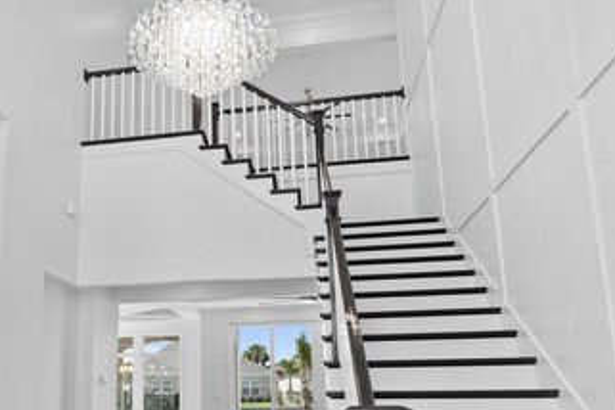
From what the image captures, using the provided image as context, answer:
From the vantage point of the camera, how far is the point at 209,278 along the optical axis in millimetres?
6071

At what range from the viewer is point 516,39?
146 inches

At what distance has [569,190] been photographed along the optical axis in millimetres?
3048

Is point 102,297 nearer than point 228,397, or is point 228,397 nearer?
point 102,297

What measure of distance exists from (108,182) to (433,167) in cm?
336

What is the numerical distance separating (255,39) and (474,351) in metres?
3.73

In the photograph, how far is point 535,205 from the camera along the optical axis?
3.52 m

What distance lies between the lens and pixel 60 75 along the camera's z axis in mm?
5824

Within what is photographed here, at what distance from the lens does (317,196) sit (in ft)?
22.5

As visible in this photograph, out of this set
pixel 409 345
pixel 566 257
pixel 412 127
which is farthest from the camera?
pixel 412 127

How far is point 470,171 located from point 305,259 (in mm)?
1998

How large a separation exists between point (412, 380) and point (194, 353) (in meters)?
11.1

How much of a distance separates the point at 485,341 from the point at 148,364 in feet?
38.2

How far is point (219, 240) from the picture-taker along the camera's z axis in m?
6.17

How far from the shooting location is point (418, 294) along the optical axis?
440 cm

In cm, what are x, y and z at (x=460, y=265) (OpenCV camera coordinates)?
(118, 51, 493)

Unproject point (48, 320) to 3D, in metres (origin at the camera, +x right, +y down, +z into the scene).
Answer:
(-2.60, 1.15, 5.44)

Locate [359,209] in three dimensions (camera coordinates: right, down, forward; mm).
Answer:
(588, 90, 7447)

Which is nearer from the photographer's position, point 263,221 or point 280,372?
point 263,221

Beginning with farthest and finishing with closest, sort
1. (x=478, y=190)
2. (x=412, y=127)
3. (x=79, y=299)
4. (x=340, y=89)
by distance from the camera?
(x=340, y=89)
(x=412, y=127)
(x=79, y=299)
(x=478, y=190)

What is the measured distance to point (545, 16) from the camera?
129 inches

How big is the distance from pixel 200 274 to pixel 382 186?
2.61 m

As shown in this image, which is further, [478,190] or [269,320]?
[269,320]
